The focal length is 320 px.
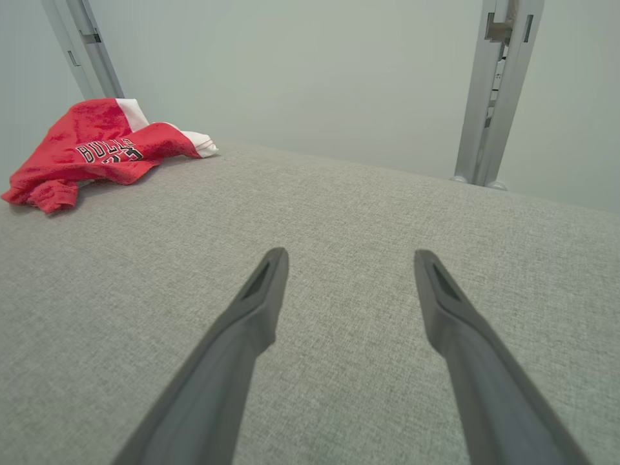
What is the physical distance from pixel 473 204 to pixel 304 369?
20.5 centimetres

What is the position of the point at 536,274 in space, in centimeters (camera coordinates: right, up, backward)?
(14.4, -2.7, -18.9)

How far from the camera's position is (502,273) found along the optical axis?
192mm

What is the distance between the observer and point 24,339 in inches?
7.92

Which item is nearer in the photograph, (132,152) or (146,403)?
(146,403)

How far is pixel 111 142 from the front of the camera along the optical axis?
37.7 cm

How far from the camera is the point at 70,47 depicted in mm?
817

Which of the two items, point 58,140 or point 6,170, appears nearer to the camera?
point 58,140

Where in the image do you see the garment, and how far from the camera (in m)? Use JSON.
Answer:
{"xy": [93, 151], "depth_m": 0.357}

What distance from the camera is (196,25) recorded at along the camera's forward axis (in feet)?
2.346

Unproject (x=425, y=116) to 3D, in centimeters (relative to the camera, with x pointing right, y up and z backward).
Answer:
(21.0, 21.0, -55.7)

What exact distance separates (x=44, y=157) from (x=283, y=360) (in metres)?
0.340

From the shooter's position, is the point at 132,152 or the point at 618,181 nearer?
the point at 132,152

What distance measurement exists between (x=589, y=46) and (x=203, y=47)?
2.416ft

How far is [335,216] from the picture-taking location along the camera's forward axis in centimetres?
26.4

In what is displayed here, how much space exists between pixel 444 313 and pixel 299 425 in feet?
0.317

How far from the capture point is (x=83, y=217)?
30.8cm

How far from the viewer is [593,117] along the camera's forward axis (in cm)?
42.6
